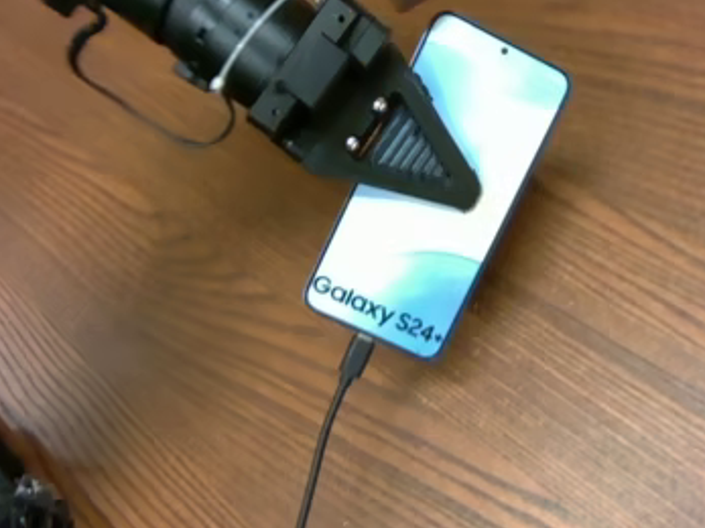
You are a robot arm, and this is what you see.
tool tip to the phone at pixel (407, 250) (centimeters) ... 25
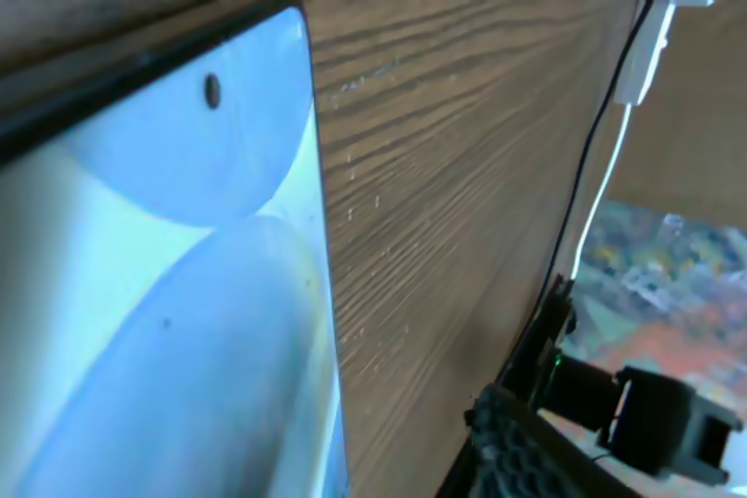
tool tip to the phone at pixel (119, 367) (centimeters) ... 5
